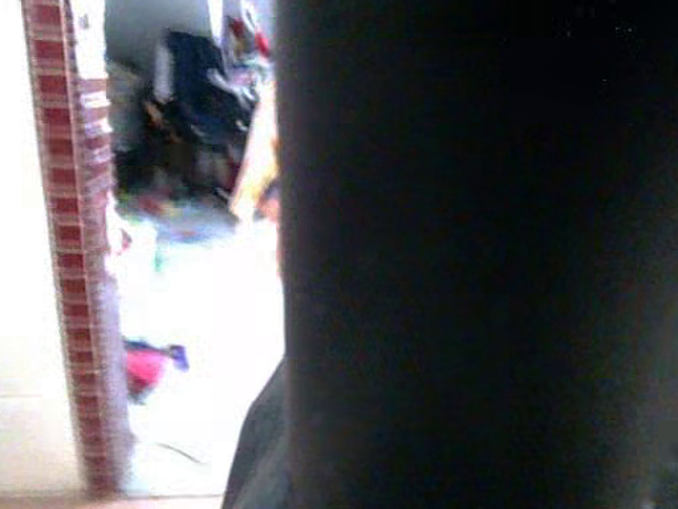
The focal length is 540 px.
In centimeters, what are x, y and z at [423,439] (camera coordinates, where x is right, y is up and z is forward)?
(1.1, -2.4, 6.8)

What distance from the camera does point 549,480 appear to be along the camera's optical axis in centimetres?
6.9

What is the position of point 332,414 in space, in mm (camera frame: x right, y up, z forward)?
(-1, -21, 69)

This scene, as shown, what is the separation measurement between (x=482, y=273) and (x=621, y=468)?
3.3 centimetres

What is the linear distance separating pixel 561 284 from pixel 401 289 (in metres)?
0.02

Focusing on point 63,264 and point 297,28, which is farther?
point 63,264

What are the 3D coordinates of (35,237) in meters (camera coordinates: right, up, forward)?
(-0.522, 0.028, 0.929)

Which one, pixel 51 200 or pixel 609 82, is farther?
pixel 51 200

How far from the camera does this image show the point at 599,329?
0.201 feet

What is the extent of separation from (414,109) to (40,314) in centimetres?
107.3

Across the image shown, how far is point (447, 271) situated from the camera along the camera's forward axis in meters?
0.06

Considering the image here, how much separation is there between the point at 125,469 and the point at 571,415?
128.2cm

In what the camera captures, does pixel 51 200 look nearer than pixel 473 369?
No

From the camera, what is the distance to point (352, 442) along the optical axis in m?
0.07

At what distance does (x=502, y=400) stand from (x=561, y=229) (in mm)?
22

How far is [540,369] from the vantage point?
0.207 ft

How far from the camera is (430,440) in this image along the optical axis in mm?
68

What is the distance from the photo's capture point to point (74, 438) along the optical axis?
3.470 feet

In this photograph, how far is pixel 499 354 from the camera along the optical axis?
0.207 ft

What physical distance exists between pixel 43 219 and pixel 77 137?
0.514 feet

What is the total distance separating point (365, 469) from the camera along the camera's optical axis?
7.1cm
